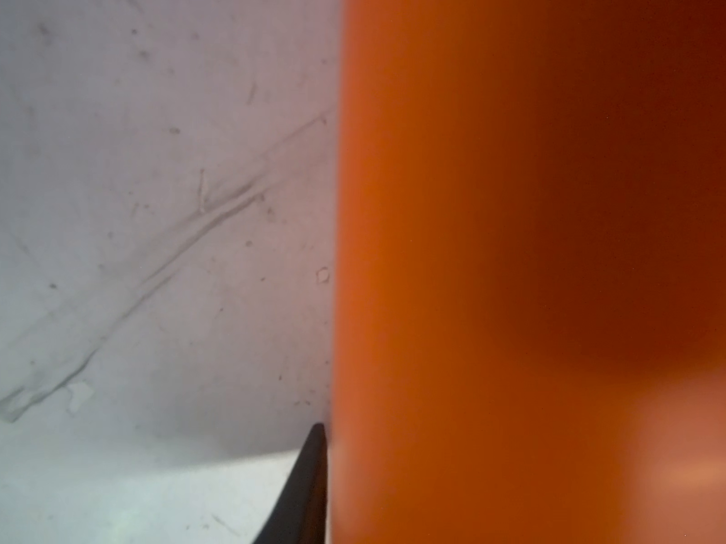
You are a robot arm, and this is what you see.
* **depth at pixel 212,17:** 69 millimeters
* **3D distance between pixel 299,399 and pixel 183,174:** 69 millimeters
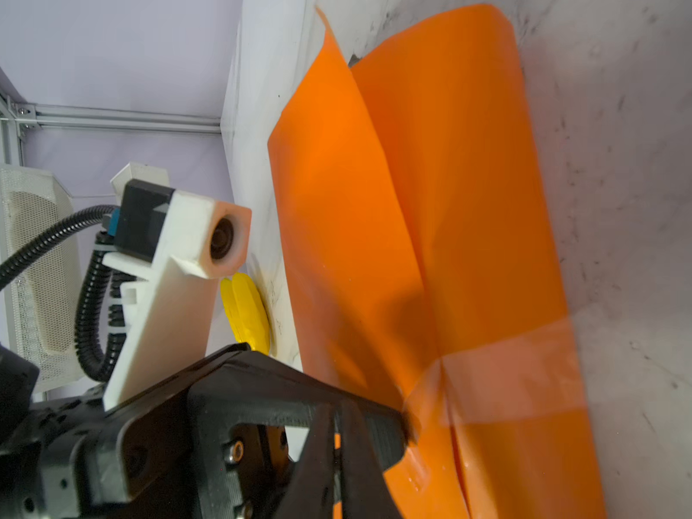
* **depth at pixel 626,395:** 119 millimeters
* **3D distance between pixel 630,107 and pixel 241,129:** 553 millimeters
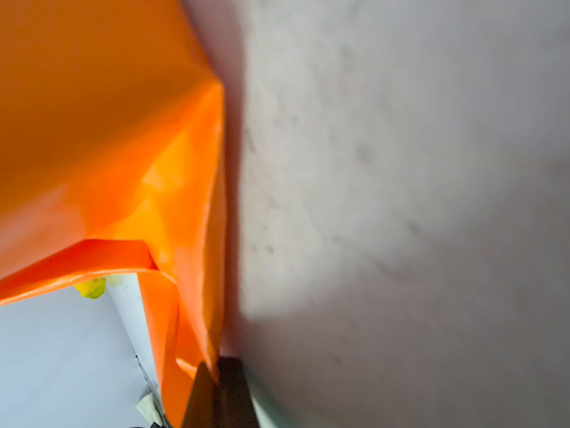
* **depth at pixel 24,320:** 493 millimeters
* **3D distance between pixel 367,117 and pixel 421,199:** 10 millimeters
